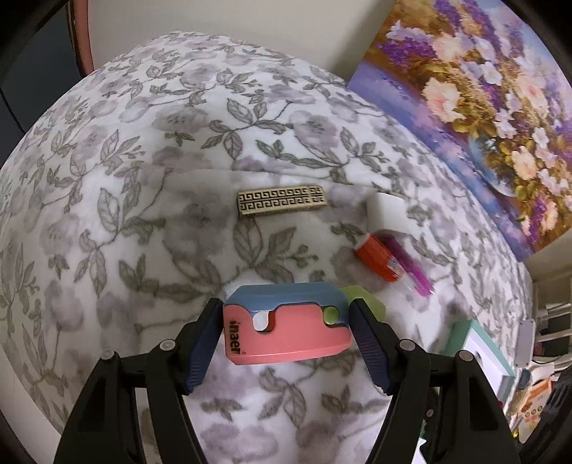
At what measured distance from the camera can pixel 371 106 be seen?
0.302 metres

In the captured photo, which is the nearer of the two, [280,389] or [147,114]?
[280,389]

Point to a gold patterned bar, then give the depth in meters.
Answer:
(281, 204), 0.187 meters

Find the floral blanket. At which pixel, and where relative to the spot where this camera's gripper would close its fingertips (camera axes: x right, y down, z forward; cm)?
(143, 178), offset (-13.8, -10.0, 4.5)

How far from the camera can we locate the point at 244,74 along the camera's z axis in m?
0.263

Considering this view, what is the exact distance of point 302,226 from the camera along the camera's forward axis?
0.660 feet

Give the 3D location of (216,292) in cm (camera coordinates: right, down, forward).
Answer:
(-5.4, 3.7, 16.6)

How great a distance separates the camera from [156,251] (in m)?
0.163

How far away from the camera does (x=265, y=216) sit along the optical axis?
19.5 cm

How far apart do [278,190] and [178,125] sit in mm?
152

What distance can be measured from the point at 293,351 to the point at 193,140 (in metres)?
0.222

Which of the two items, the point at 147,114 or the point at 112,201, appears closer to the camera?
the point at 112,201

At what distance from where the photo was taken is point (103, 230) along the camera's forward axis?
0.505 ft

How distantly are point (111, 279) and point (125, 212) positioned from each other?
0.207 ft

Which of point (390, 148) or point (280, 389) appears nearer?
point (280, 389)

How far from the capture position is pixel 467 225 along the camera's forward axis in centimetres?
27.2

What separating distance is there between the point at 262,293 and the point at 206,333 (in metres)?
0.036

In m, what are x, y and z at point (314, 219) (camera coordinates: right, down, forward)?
(0.028, -0.025, 0.206)

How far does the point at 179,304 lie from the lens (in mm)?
156

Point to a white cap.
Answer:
[388, 214]
